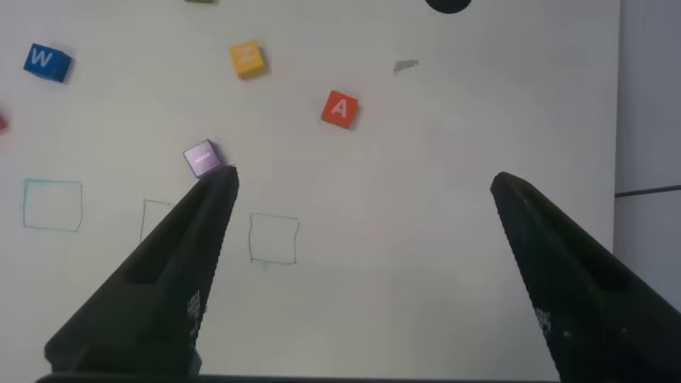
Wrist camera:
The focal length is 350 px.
Q1. the yellow block how wide
I need it in millimeters.
A1. 28 millimeters

Q2. Range to the yellow block in millimeters?
A2. 355 millimeters

